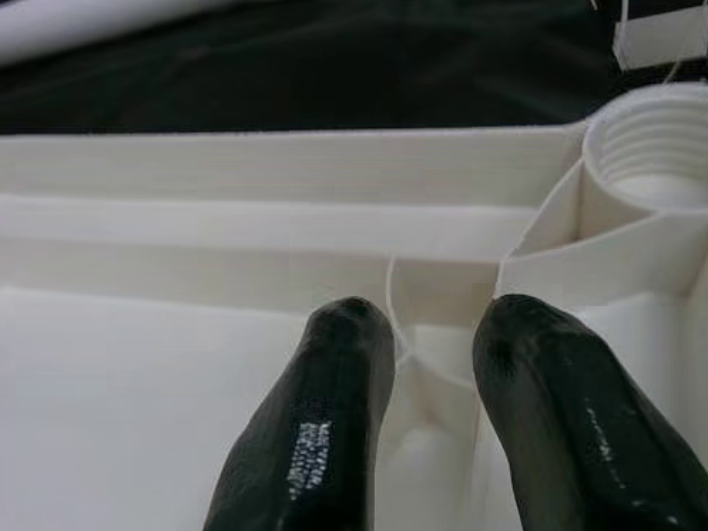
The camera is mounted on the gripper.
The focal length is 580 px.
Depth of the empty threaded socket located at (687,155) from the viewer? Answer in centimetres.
Judging by eye, the empty threaded socket located at (687,155) is 16.3 cm from the camera.

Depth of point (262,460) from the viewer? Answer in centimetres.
Judging by eye, point (262,460) is 6.2 cm from the camera.

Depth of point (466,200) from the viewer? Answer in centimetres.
Judging by eye, point (466,200) is 18.8 cm from the camera.

